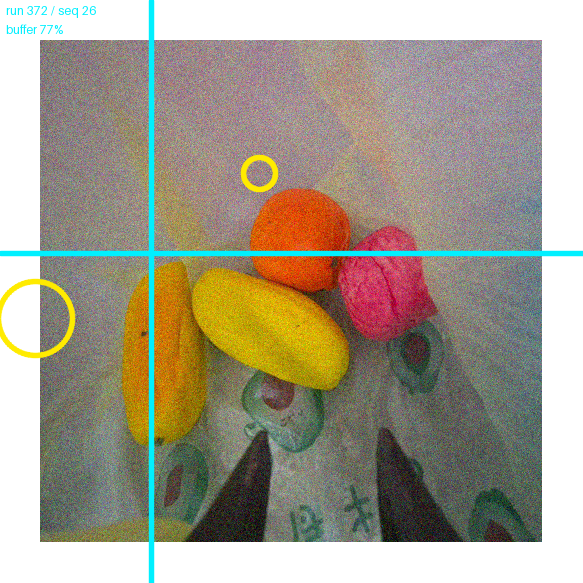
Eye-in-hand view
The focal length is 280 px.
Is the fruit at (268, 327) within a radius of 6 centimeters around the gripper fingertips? no
